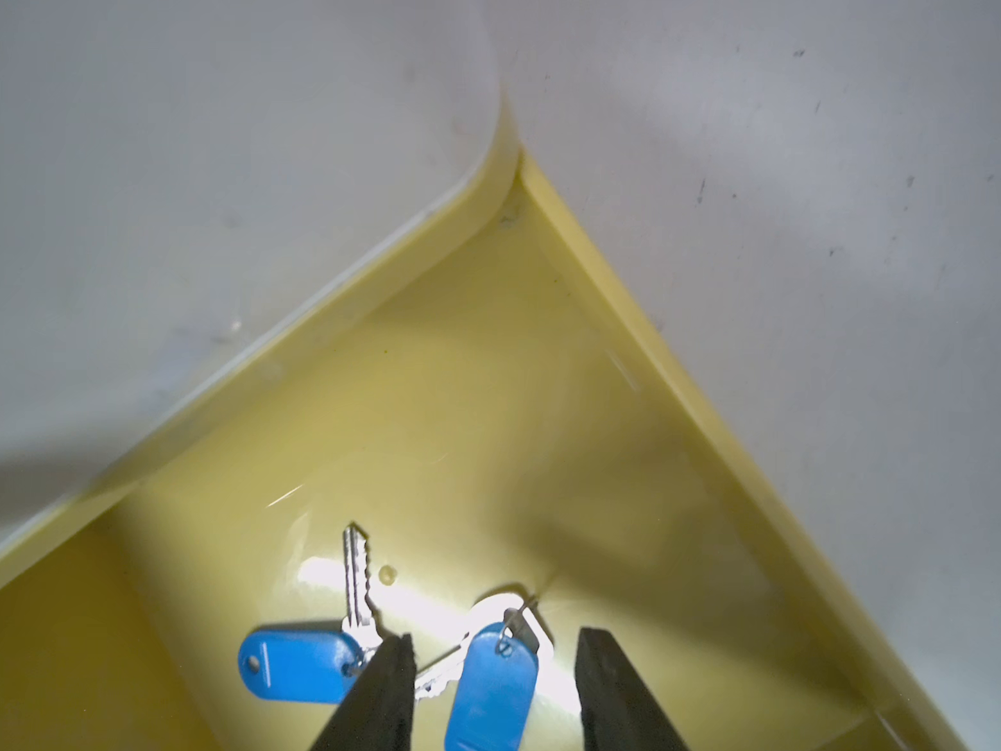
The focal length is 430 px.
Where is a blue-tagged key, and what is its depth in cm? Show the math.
Location: (493, 699)
Edges: (456, 690), (529, 708)
Apparent size = sqrt((529 - 456)**2 + (708 - 690)**2) = 75 px
Actual size ~ 2.2 cm
Distance = focal length * actual size / apparent size = 430 * 2.2 / 75 = 12.6 cm
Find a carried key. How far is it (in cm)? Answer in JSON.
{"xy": [296, 664], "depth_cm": 14.4}
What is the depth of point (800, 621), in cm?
11.2
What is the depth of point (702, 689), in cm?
11.7
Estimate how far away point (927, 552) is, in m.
0.107
